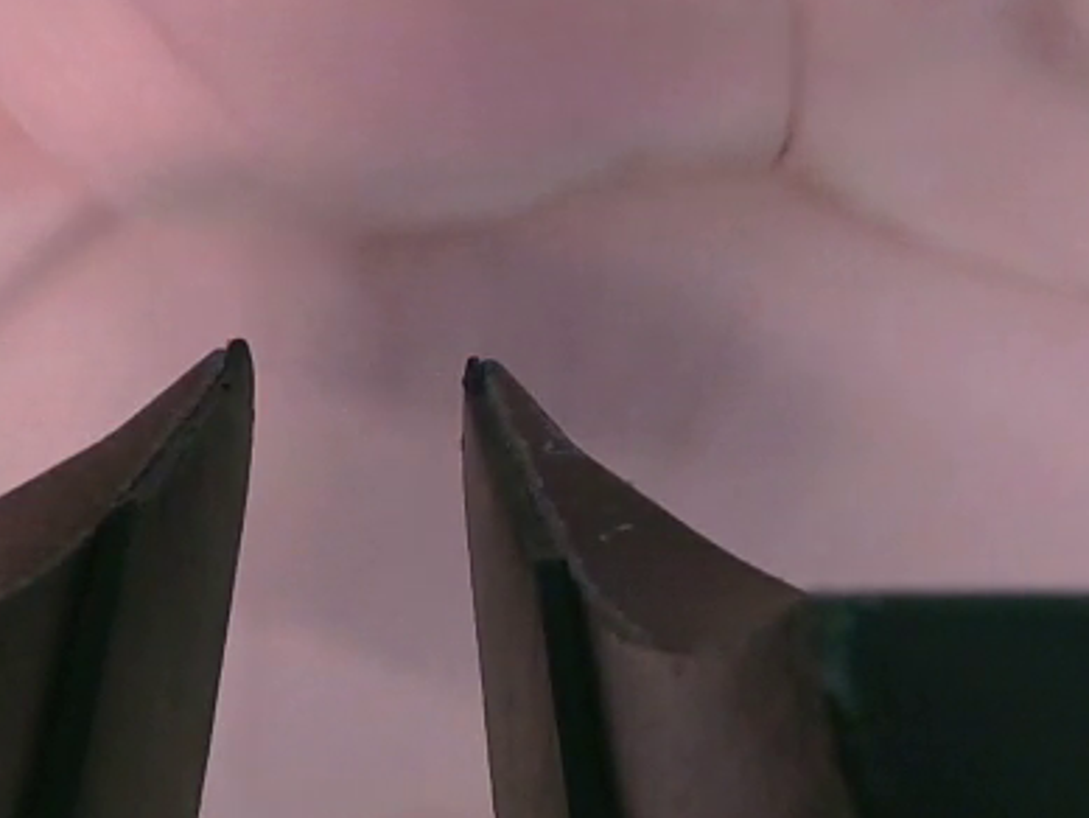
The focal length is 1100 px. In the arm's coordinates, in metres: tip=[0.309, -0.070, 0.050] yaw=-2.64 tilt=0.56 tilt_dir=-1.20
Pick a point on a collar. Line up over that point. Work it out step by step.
Collar: at (348, 74)
Spot straight below the gripper: (347, 276)
Offset right in the picture ~ 0.000 m
Offset up in the picture ~ 0.035 m
Picture right, in the arm's axes = (cos(yaw), sin(yaw)) = (cos(-2.64), sin(-2.64)) = (-0.877, -0.481)
Picture up, in the arm's axes = (-sin(yaw), cos(yaw)) = (0.481, -0.877)
Move = offset right * picture right + offset up * picture up = 0.000 * (-0.877, -0.481) + 0.035 * (0.481, -0.877) = (0.017, -0.031) m
New position = tip + move = (0.309, -0.070) + (0.017, -0.031) = (0.326, -0.101) m
Length of the move = sqrt(0.017**2 + (-0.031)**2) = 0.035 m
Lined up before the move (within 0.02 m)? 0.035 >= 0.02, so no
